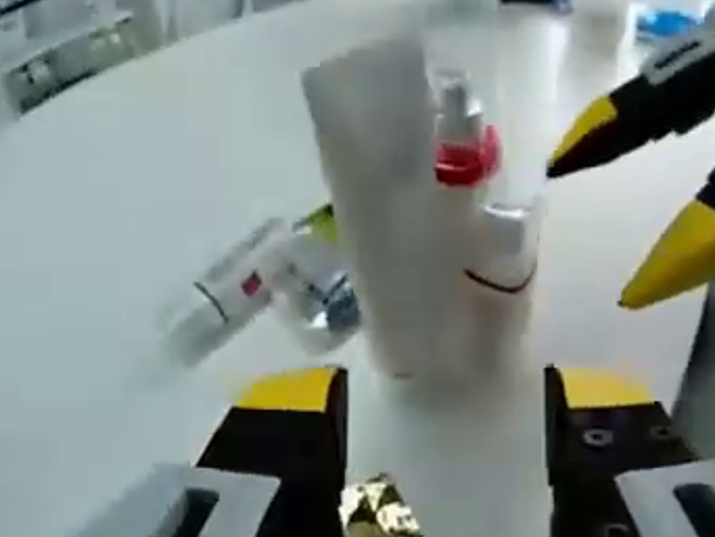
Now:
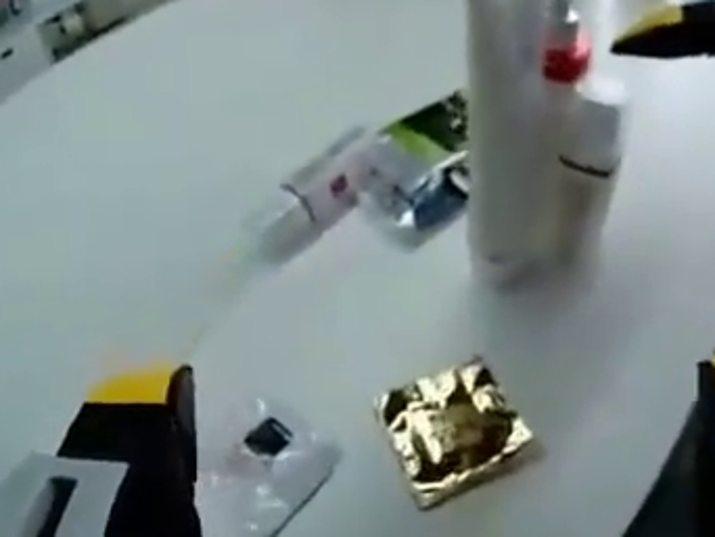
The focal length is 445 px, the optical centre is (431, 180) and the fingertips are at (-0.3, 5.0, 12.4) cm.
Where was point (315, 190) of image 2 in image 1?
[226, 289]
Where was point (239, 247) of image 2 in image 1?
[155, 345]
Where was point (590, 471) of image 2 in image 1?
out of view
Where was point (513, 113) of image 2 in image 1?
[394, 227]
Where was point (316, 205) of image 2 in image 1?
[228, 305]
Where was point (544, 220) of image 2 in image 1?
[454, 335]
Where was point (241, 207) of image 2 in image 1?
[158, 300]
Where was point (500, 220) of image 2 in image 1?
[400, 338]
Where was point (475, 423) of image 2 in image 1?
out of view
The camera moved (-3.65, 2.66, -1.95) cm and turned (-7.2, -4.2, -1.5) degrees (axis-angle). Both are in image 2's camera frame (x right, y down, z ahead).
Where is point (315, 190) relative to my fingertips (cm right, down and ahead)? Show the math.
In image 1: (226, 289)
Lens distortion: too large to triangulate
Estimated depth ≈ 29.2 cm
Right of the camera ≈ -7.8 cm
Down from the camera ≈ 0.7 cm
Offset = (right, down, depth) - fingertips = (-7.8, 0.7, 29.2) - (-0.3, 5.0, 12.4) = (-7.5, -4.3, 16.8) cm
If I closed now, would that point be between the fingertips? no
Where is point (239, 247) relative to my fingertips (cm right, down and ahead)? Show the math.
In image 1: (155, 345)
Lens distortion: too large to triangulate
Estimated depth ≈ 28.9 cm
Right of the camera ≈ -13.5 cm
Down from the camera ≈ 4.7 cm
Offset = (right, down, depth) - fingertips = (-13.5, 4.7, 28.9) - (-0.3, 5.0, 12.4) = (-13.2, -0.3, 16.5) cm
If I closed now, would that point be between the fingertips? no
